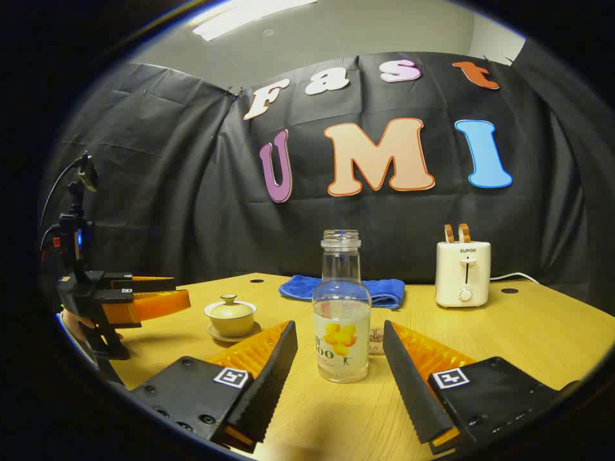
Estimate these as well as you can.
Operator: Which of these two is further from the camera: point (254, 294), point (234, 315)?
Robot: I think point (254, 294).
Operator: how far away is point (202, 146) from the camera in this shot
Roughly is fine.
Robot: 88 cm or so.
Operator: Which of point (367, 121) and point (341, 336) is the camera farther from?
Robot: Point (367, 121) is farther.
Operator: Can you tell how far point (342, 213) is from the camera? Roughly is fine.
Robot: I'd say 71 cm.
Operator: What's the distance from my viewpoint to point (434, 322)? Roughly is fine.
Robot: Maybe 29 cm.
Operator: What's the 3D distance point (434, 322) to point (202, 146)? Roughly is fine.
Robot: roughly 121 cm
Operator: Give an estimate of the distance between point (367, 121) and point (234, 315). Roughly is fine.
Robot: Somewhere around 81 cm.
